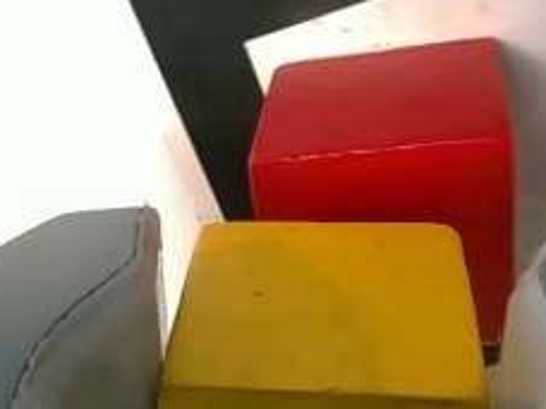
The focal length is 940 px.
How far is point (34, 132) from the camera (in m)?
0.201
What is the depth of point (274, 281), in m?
0.127
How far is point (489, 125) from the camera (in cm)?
14.0
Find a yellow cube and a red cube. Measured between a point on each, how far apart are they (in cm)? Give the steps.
Yellow cube: pixel (324, 376), depth ≈ 11.2 cm
Red cube: pixel (398, 135), depth ≈ 14.5 cm
Offset in the image plane ≈ 3.9 cm
Depth offset = 14.5 − 11.2 = 3.3 cm
Straight-line distance = √(offset in the image plane² + depth offset²) = √(3.9² + 3.3²) = 5.1 cm
